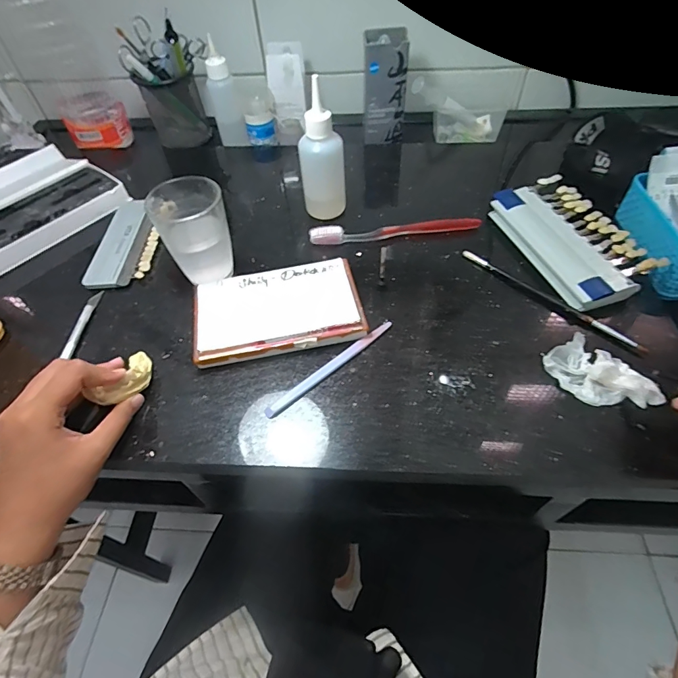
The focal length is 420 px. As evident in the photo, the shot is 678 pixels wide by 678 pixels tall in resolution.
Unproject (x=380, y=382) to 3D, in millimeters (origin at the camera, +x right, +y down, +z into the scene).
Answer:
(35, 37, 358)

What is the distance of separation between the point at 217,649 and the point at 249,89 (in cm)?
66.1

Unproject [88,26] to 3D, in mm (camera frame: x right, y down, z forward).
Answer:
(-323, -404, 539)

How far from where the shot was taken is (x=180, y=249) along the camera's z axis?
391mm

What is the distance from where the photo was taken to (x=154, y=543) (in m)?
0.96

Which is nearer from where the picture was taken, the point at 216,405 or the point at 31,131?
the point at 216,405

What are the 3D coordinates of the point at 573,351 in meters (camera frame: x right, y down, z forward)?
(0.201, 0.010, 0.357)

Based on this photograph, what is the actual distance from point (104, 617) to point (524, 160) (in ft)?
4.15

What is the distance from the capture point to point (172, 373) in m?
0.37

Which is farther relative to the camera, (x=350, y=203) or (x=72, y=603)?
(x=350, y=203)

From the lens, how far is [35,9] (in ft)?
1.65

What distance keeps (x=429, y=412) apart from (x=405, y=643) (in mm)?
229

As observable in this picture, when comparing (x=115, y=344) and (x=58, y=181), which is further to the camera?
(x=58, y=181)

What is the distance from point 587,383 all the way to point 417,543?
8.84 inches

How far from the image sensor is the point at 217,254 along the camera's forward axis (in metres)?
0.40

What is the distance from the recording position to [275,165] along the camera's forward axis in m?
0.64

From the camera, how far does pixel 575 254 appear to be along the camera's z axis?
0.41 meters

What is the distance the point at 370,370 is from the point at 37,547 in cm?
26.8

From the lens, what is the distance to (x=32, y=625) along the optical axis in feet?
0.91

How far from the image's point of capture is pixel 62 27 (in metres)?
0.52

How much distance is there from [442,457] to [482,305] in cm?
16.2

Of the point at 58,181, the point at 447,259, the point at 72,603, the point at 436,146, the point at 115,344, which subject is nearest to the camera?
the point at 72,603

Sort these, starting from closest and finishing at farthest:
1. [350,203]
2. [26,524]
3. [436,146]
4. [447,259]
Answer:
1. [26,524]
2. [447,259]
3. [436,146]
4. [350,203]
